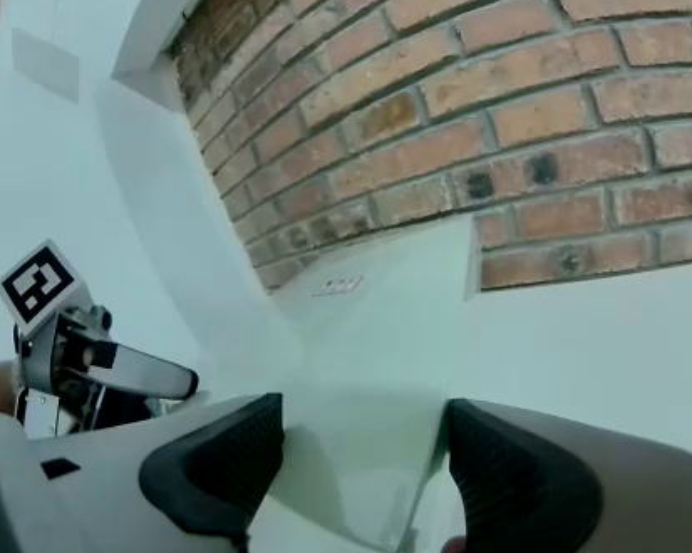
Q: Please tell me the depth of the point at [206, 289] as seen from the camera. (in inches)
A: 20.1
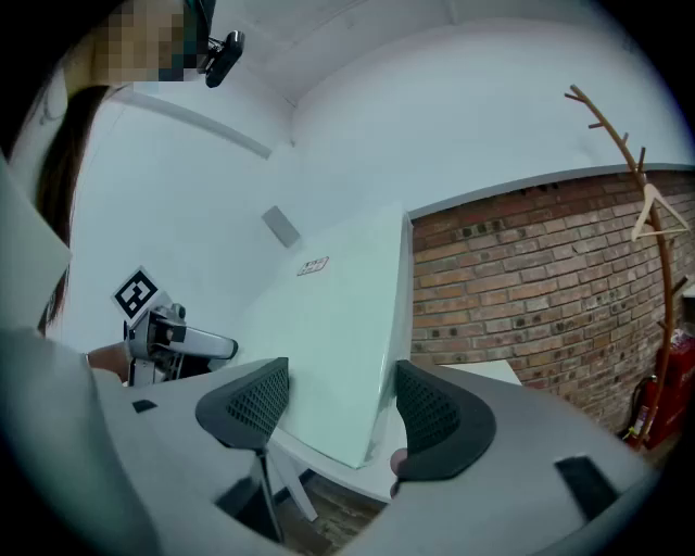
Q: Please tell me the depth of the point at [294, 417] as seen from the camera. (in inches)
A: 3.0
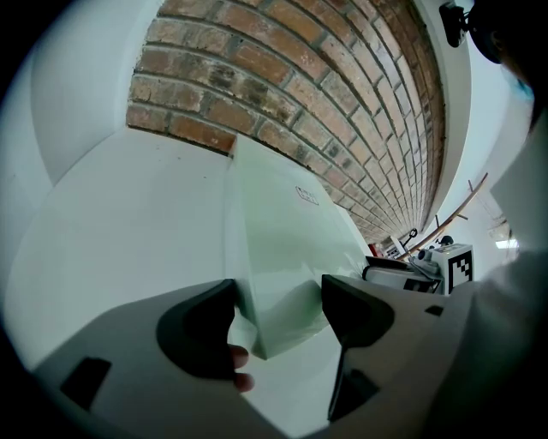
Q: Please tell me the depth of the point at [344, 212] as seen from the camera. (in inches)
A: 20.8
